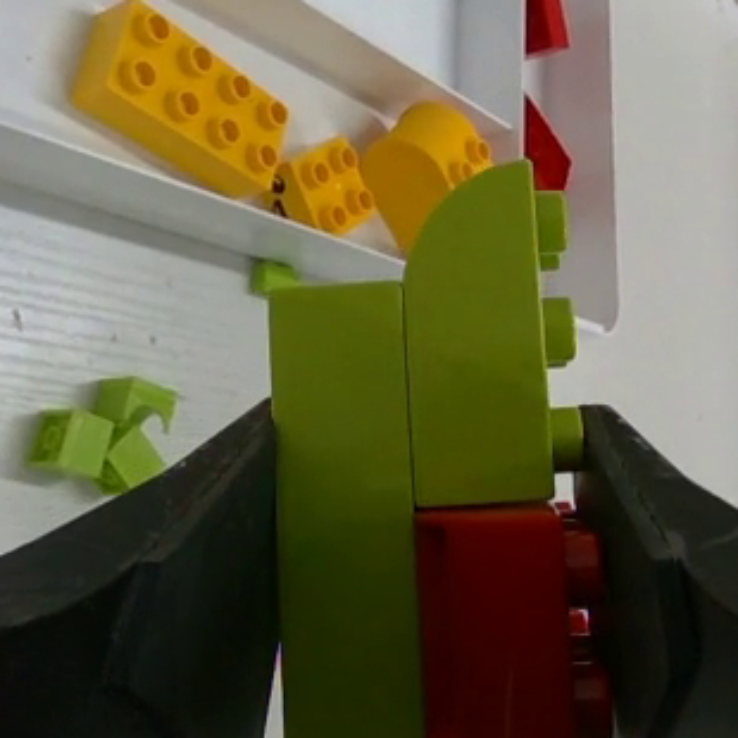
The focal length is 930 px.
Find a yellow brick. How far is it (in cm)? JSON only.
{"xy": [146, 79], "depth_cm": 26.6}
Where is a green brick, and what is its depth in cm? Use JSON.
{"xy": [72, 436], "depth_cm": 24.4}
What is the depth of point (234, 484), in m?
0.106
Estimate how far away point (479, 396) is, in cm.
12.8
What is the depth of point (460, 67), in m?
0.428
